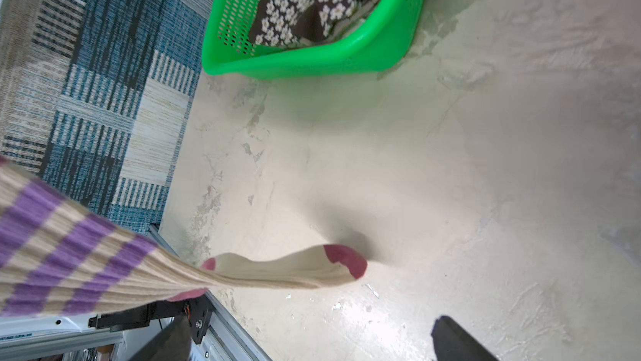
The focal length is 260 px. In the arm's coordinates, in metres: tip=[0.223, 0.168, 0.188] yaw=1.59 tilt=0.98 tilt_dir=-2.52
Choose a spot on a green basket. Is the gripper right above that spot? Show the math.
Green basket: at (378, 44)
Spot straight below the gripper: (447, 299)
Error right in the image ≈ -0.017 m
Error up in the image ≈ 0.219 m
Image right, in the arm's axes = (cos(yaw), sin(yaw)) = (cos(1.59), sin(1.59)) = (-0.019, 1.000)
Image up, in the arm's axes = (-sin(yaw), cos(yaw)) = (-1.000, -0.019)
Move = error right × image right + error up × image up = -0.017 × (-0.019, 1.000) + 0.219 × (-1.000, -0.019) = (-0.219, -0.021) m
Target = tip + move = (0.223, 0.168) + (-0.219, -0.021) = (0.004, 0.147) m
Distance to move = √((-0.219)² + (-0.021)²) = 0.220 m
Lined up (within 0.02 m)? 0.220 ≥ 0.02, so no
